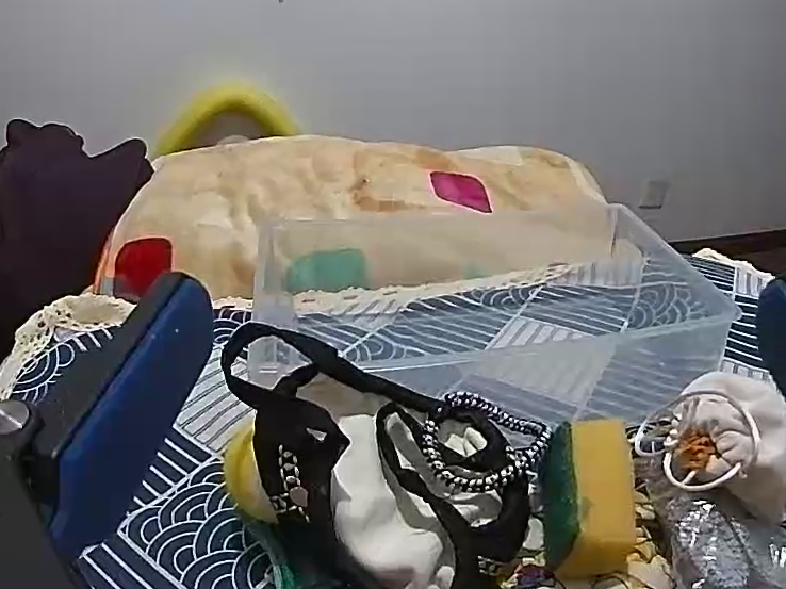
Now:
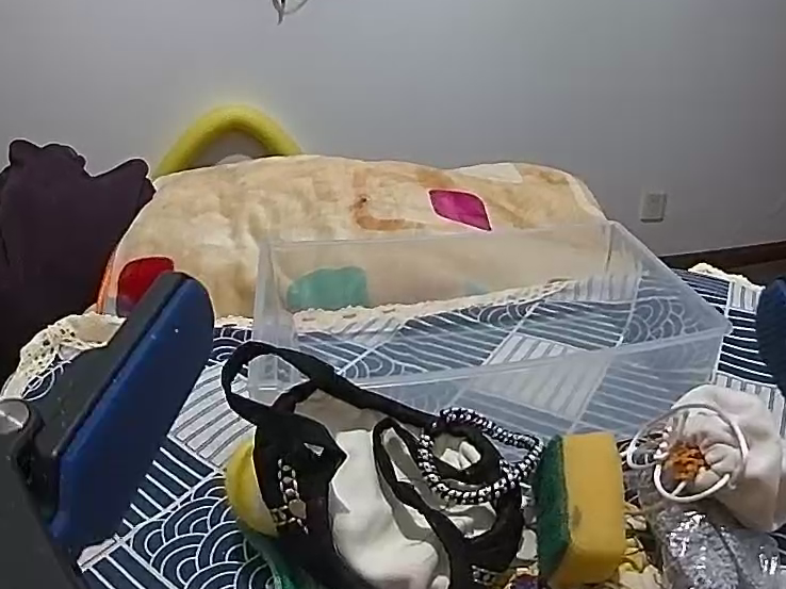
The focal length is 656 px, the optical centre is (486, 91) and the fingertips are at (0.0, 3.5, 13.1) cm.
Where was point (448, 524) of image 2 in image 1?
[454, 513]
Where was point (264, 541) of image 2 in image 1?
[263, 529]
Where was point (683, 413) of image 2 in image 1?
[693, 400]
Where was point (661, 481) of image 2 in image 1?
[671, 470]
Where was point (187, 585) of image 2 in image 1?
[184, 574]
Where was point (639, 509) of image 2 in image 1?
[647, 498]
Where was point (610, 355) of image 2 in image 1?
[616, 340]
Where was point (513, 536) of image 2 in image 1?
[520, 525]
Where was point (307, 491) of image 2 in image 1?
[309, 478]
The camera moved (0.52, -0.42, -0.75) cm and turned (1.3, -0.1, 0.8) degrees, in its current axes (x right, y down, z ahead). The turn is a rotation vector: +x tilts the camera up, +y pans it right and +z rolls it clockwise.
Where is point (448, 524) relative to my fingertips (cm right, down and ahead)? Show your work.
Same point in image 1: (454, 513)
Lens distortion: too large to triangulate
Depth by eye ≈ 22.5 cm
Right of the camera ≈ -1.6 cm
Down from the camera ≈ 17.7 cm
From the fingertips = (right, down, depth) − fingertips = (-1.6, 17.7, 22.5) − (0.0, 3.5, 13.1) = (-1.6, 14.2, 9.4) cm
If I closed now, would that point be between the fingertips? no
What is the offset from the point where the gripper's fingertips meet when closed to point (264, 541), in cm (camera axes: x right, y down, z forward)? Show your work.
Same point in image 1: (263, 529)
Lens distortion: too large to triangulate
Depth by eye ≈ 22.6 cm
Right of the camera ≈ -9.8 cm
Down from the camera ≈ 19.8 cm
From the fingertips = (right, down, depth) − fingertips = (-9.8, 19.8, 22.6) − (0.0, 3.5, 13.1) = (-9.8, 16.3, 9.5) cm
If I closed now, would that point be between the fingertips? no
